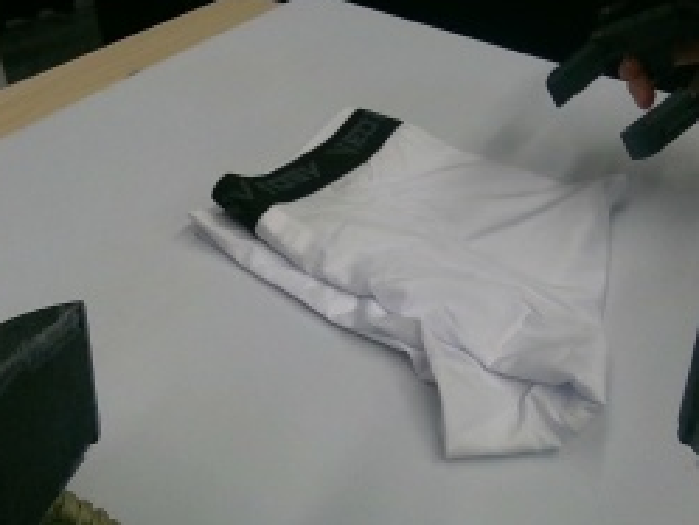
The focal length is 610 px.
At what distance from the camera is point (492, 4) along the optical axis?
1098 mm

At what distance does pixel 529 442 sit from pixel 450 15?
1.033 meters

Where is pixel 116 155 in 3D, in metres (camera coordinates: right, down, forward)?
(-0.164, -0.075, 0.424)

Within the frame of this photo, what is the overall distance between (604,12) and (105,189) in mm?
347

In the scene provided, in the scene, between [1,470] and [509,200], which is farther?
[509,200]

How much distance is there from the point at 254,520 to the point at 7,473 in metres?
0.191

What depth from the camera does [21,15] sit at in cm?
217.8

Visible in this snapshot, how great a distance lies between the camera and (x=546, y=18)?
1062 millimetres

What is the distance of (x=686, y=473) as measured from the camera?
10.82 inches

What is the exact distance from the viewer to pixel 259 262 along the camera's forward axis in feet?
1.116

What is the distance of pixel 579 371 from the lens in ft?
0.918

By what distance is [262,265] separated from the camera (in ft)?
1.111

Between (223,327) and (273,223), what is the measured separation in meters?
0.070

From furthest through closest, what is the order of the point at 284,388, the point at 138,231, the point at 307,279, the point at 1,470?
1. the point at 138,231
2. the point at 307,279
3. the point at 284,388
4. the point at 1,470

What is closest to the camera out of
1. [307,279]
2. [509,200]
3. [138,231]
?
[307,279]

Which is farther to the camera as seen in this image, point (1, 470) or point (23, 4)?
point (23, 4)

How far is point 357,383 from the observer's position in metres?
0.294

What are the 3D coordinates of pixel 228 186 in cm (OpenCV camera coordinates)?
(-7.1, -4.4, 35.3)

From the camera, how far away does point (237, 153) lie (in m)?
0.440

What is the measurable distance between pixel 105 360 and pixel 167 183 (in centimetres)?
15.2

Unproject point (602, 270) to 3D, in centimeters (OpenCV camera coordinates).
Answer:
(15.3, 0.5, 37.3)

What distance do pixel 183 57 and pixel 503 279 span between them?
1.214 ft
